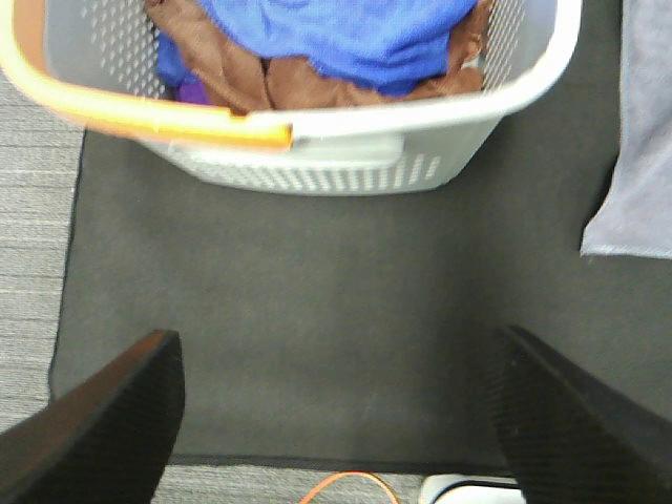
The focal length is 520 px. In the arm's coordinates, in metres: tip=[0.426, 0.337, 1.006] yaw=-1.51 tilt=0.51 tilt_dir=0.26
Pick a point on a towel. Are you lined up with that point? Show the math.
Towel: at (631, 225)
Going straight down, the gripper lands at: (366, 321)
Error right in the image ≈ 0.195 m
Error up in the image ≈ 0.074 m
Image right, in the arm's axes = (cos(yaw), sin(yaw)) = (cos(-1.51), sin(-1.51)) = (0.061, -0.998)
Image up, in the arm's axes = (-sin(yaw), cos(yaw)) = (0.998, 0.061)
Move = error right × image right + error up × image up = 0.195 × (0.061, -0.998) + 0.074 × (0.998, 0.061) = (0.086, -0.190) m
New position = tip + move = (0.426, 0.337) + (0.086, -0.190) = (0.512, 0.147) m
Length of the move = √(0.086² + (-0.190)²) = 0.209 m
Lined up (within 0.02 m)? 0.209 ≥ 0.02, so no
